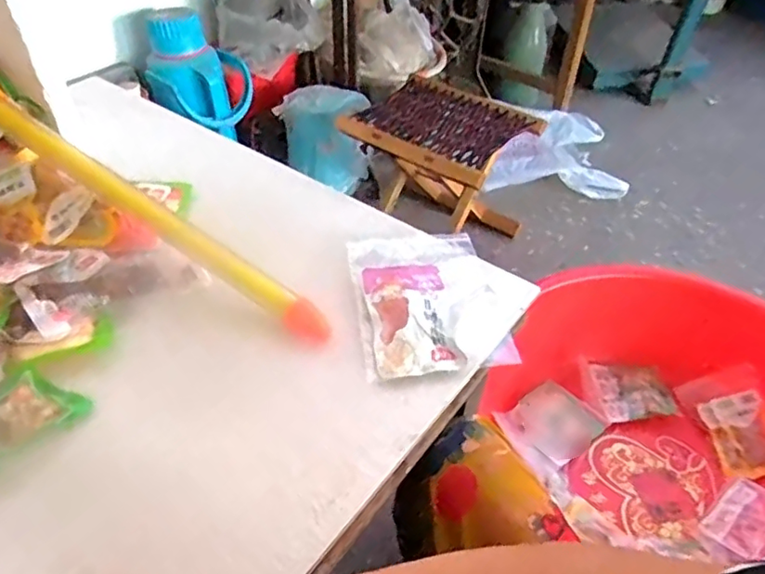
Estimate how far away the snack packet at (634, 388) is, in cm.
106.5
